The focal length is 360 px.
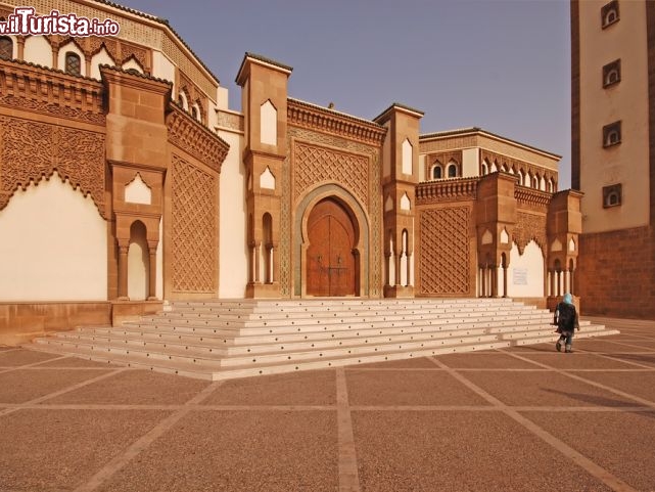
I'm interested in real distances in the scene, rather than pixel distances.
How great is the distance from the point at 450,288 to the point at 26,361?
12388mm

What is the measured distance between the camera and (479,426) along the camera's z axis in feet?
10.4

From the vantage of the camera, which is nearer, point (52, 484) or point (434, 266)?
point (52, 484)

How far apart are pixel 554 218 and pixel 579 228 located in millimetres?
1217

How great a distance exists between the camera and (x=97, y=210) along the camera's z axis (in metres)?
7.98

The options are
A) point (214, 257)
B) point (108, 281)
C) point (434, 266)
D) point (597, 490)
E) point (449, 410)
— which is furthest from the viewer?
point (434, 266)

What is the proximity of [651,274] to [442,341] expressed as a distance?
12897 millimetres

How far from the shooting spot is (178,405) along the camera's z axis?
375 centimetres

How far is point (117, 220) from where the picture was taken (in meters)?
7.80

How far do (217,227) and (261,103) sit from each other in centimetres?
386

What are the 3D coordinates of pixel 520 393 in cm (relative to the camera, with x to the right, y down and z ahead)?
(229, 174, 421)

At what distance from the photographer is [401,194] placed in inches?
498

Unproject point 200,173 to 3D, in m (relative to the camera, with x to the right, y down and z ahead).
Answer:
(-3.48, -2.00, 9.93)

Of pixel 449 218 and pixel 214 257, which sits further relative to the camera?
pixel 449 218

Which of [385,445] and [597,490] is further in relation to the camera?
[385,445]

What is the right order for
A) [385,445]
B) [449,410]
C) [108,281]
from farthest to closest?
[108,281], [449,410], [385,445]

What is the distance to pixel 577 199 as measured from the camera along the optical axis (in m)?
15.9

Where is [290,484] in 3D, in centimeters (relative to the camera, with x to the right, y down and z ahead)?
(-23, 148, 224)

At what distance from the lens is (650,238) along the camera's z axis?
14432 millimetres

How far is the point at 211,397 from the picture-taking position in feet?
13.2

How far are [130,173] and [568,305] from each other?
31.4 feet

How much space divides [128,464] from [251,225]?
829 centimetres

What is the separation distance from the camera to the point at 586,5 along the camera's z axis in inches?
675
